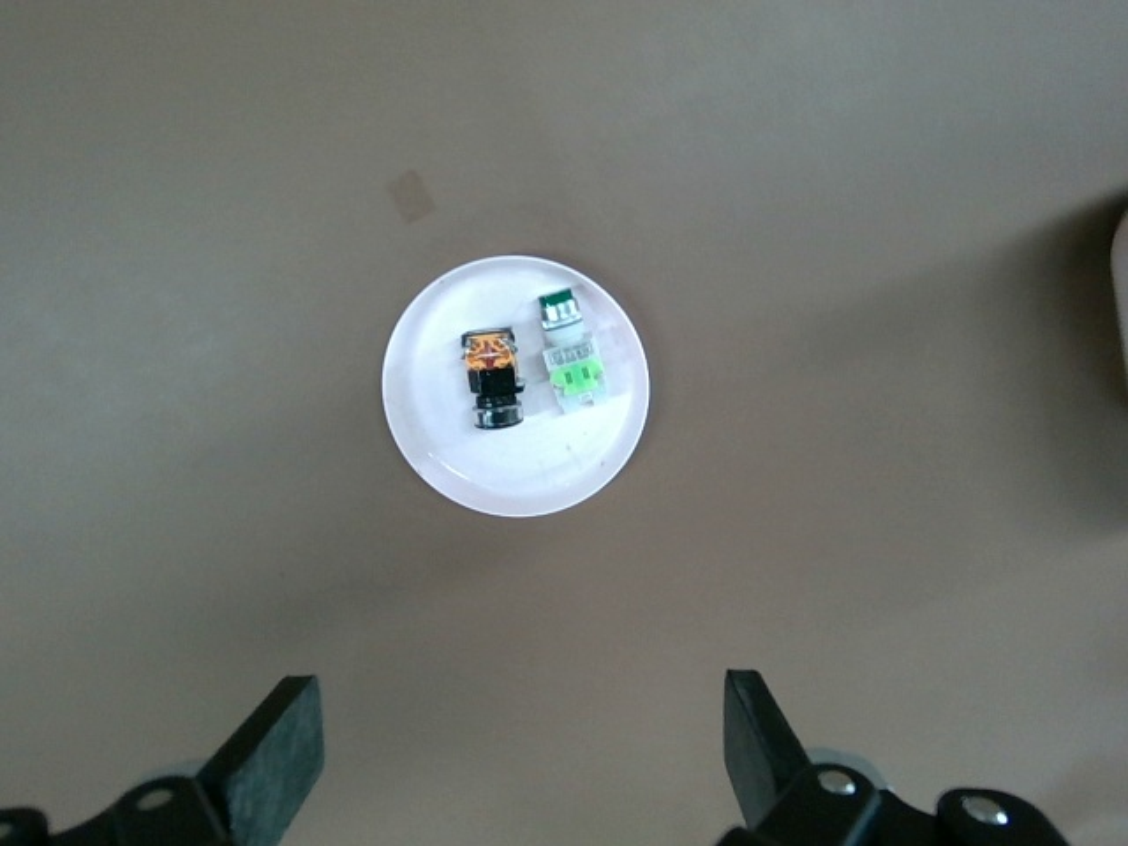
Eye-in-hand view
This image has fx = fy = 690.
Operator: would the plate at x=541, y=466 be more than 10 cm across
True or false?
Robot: true
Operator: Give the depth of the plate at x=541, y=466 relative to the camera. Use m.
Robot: 0.504
